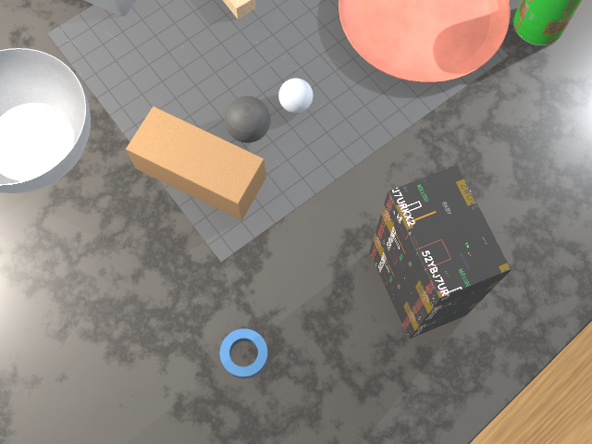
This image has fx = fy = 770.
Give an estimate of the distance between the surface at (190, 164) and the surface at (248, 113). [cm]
9.4
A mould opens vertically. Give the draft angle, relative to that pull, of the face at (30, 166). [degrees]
90
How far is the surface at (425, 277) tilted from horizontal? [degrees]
89
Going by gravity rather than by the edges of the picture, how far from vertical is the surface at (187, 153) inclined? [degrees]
90
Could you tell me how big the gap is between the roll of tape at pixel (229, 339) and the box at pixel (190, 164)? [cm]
13.4
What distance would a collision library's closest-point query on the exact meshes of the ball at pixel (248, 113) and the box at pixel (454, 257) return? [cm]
18.8
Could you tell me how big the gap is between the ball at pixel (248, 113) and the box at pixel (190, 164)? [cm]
2.0
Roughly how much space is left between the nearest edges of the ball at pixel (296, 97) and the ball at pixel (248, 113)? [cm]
2.0
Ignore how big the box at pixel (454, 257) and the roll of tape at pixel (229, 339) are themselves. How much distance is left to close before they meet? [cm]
15.4
